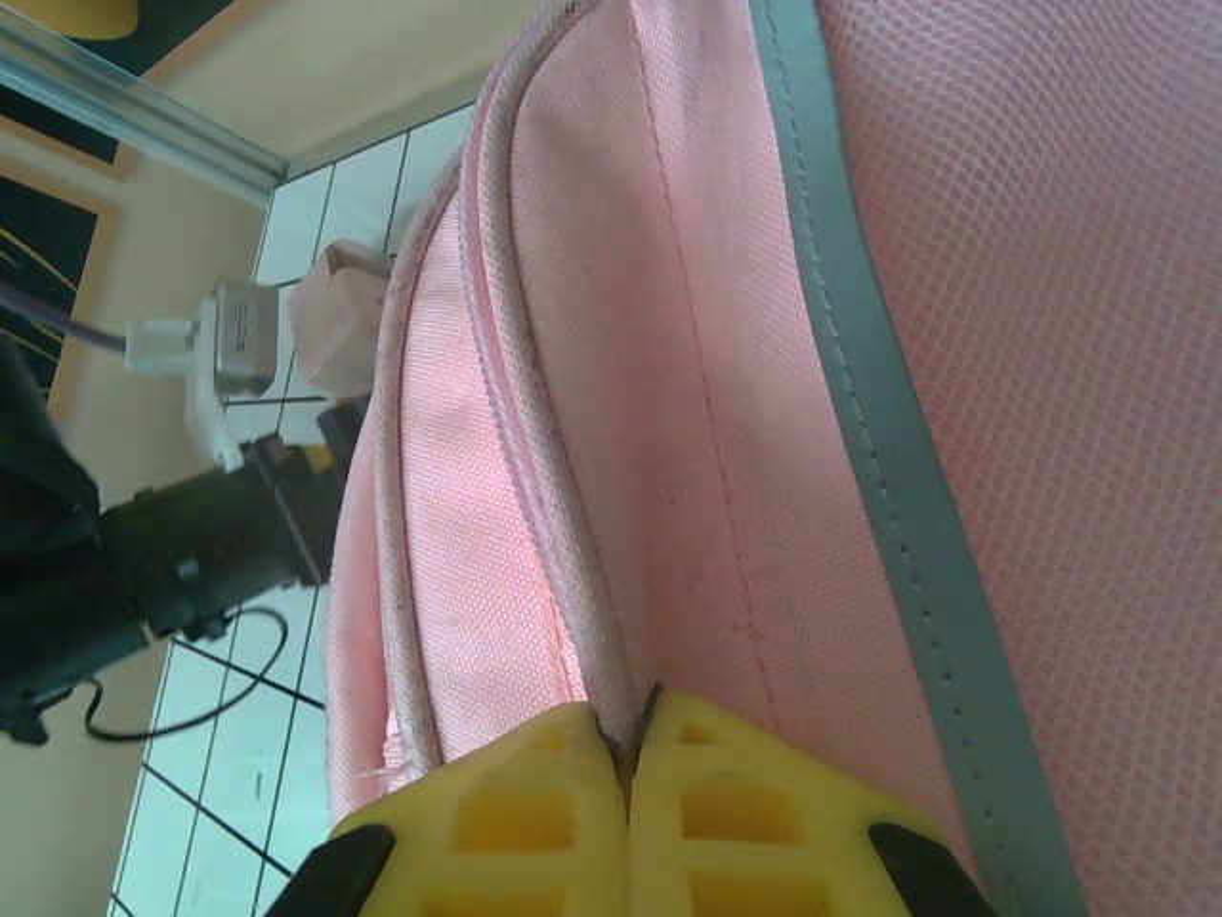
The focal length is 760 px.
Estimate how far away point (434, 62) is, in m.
0.509
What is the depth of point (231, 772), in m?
0.517
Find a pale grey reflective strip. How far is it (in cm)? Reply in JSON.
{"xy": [795, 65], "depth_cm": 12.6}
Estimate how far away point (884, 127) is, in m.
0.121
